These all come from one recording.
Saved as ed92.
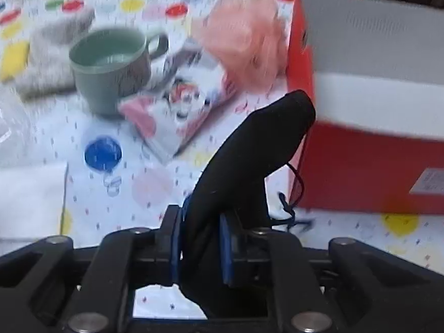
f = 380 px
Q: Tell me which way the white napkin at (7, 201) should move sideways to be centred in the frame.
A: right
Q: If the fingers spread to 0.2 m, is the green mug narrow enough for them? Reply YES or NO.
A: YES
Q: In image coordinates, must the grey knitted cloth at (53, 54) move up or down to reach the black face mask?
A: down
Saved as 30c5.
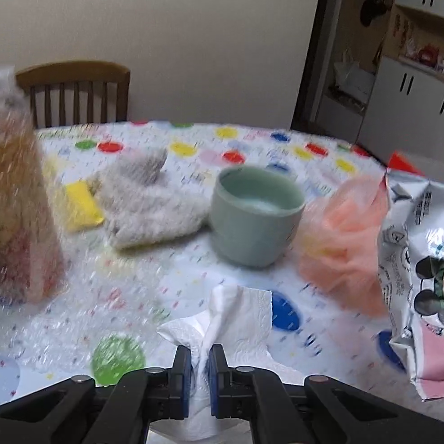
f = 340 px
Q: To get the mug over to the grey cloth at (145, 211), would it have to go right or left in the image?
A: left
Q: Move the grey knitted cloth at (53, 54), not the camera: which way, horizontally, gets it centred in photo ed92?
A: right
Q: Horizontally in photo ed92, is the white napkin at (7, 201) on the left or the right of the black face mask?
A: left
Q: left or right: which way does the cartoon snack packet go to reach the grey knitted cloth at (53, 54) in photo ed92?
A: left
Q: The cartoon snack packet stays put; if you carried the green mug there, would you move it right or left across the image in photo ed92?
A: right
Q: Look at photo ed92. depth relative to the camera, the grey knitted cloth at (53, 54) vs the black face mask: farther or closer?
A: farther
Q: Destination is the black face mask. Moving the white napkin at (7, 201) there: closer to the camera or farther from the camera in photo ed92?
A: closer
